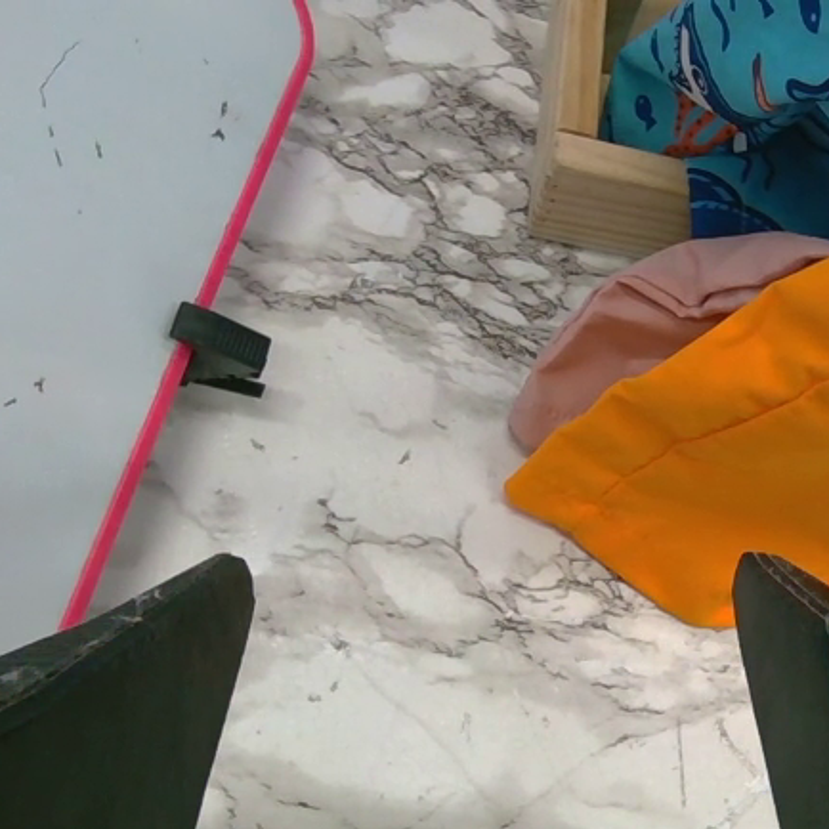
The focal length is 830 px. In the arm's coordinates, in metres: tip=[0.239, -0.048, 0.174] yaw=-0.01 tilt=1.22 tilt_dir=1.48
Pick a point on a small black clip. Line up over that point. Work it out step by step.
Small black clip: pixel (228, 344)
Going straight down, the gripper lands at: (415, 667)
Offset right in the picture: about -0.070 m
Offset up in the picture: about 0.097 m
Picture right, in the arm's axes = (cos(yaw), sin(yaw)) = (cos(-0.01), sin(-0.01)) = (1.000, -0.010)
Picture up, in the arm's axes = (-sin(yaw), cos(yaw)) = (0.010, 1.000)
Move = offset right * picture right + offset up * picture up = -0.070 * (1.000, -0.010) + 0.097 * (0.010, 1.000) = (-0.069, 0.098) m
Target = tip + move = (0.239, -0.048) + (-0.069, 0.098) = (0.170, 0.050) m
Distance to move = sqrt((-0.069)^2 + 0.098^2) = 0.120 m
Already lined up (within 0.02 m)? 0.120 >= 0.02, so no
